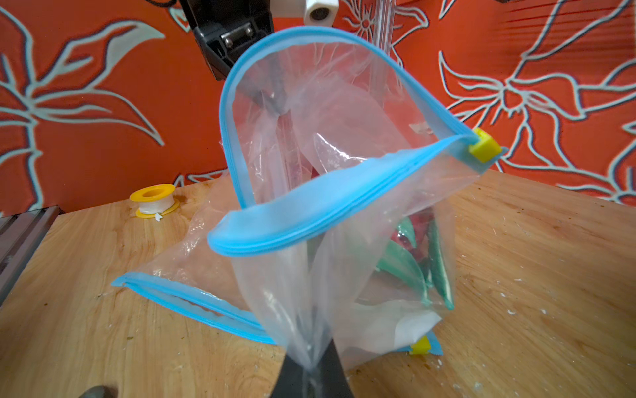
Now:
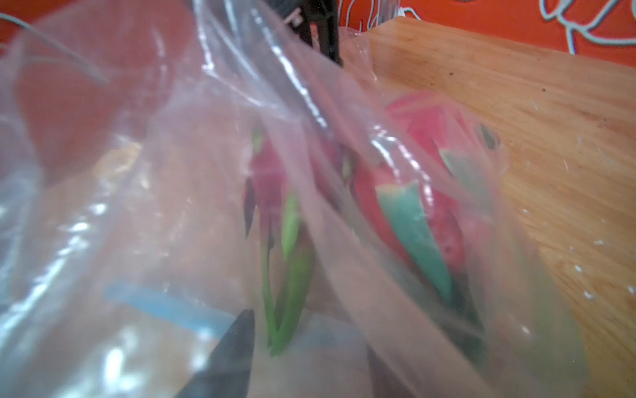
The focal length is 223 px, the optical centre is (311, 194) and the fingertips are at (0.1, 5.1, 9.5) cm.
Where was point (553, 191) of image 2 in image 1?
[485, 246]
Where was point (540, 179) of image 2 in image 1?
[475, 238]
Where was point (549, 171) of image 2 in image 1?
[482, 234]
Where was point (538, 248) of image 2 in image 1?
[472, 279]
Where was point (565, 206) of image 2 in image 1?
[493, 255]
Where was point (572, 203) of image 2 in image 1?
[498, 254]
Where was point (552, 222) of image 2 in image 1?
[483, 264]
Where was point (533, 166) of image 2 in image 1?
[470, 230]
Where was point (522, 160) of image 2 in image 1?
[462, 226]
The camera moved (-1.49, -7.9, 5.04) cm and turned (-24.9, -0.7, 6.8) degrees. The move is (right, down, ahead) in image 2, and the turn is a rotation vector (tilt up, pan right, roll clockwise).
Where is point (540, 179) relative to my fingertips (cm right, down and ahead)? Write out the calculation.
Match in image 1: (475, 238)
Lens distortion: small, but non-square pixels can throw off triangulation
Depth ≈ 21.1 cm
Right of the camera ≈ 21.8 cm
Down from the camera ≈ -1.2 cm
From the fingertips = (right, down, depth) - fingertips = (21.8, -1.2, 21.1) - (0.1, 5.1, 9.5) = (21.7, -6.3, 11.6) cm
Would closing now pinch that exact spot? no
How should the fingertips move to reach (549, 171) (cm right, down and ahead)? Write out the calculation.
Match in image 1: (482, 234)
Lens distortion: small
Corrected for the turn = (482, 234) rotated by (24.9, 0.7, -6.8) degrees = (491, 113)
Parallax in x = 491 - 549 = -58 px
Pixels from centre = 491 - 311 = 180 px
Depth = (focal length × move right - pixels from centre × move ahead) / parallax = (223 × (-1.49) - 180 × 5.04) / (-58) = (-332.27 - 907.2) / (-58) = -1239.47 / (-58) = 21.4 cm
Right of the camera ≈ 23.0 cm
Down from the camera ≈ -2.0 cm
From the fingertips = (right, down, depth) - fingertips = (23.0, -2.0, 21.4) - (0.1, 5.1, 9.5) = (22.9, -7.1, 11.9) cm
Would closing now pinch that exact spot? no
